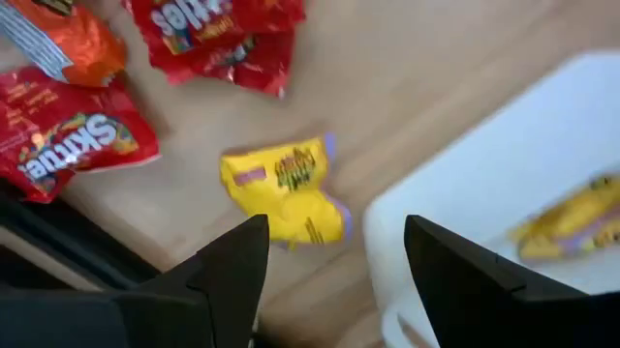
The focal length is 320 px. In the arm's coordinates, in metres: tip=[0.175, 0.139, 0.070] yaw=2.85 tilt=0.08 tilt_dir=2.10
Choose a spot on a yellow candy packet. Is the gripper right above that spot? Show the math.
Yellow candy packet: at (286, 188)
Spot straight below the gripper: (322, 159)
Error right in the image: about -0.021 m
Error up in the image: about -0.016 m
Image right, in the arm's axes = (cos(yaw), sin(yaw)) = (cos(2.85), sin(2.85)) = (-0.958, 0.287)
Image up, in the arm's axes = (-sin(yaw), cos(yaw)) = (-0.287, -0.958)
Move = error right * image right + error up * image up = -0.021 * (-0.958, 0.287) + (-0.016) * (-0.287, -0.958) = (0.025, 0.009) m
New position = tip + move = (0.175, 0.139) + (0.025, 0.009) = (0.200, 0.148) m
Length of the move = sqrt(0.025^2 + 0.009^2) = 0.027 m
Lined up (within 0.02 m)? 0.027 >= 0.02, so no
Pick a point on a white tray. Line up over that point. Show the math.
White tray: at (512, 174)
Spot straight below the gripper: (322, 159)
Error right in the image: about 0.124 m
Error up in the image: about -0.018 m
Image right, in the arm's axes = (cos(yaw), sin(yaw)) = (cos(2.85), sin(2.85)) = (-0.958, 0.287)
Image up, in the arm's axes = (-sin(yaw), cos(yaw)) = (-0.287, -0.958)
Move = error right * image right + error up * image up = 0.124 * (-0.958, 0.287) + (-0.018) * (-0.287, -0.958) = (-0.114, 0.053) m
New position = tip + move = (0.175, 0.139) + (-0.114, 0.053) = (0.061, 0.192) m
Length of the move = sqrt((-0.114)^2 + 0.053^2) = 0.126 m
Lined up already (within 0.02 m)? 0.126 >= 0.02, so no
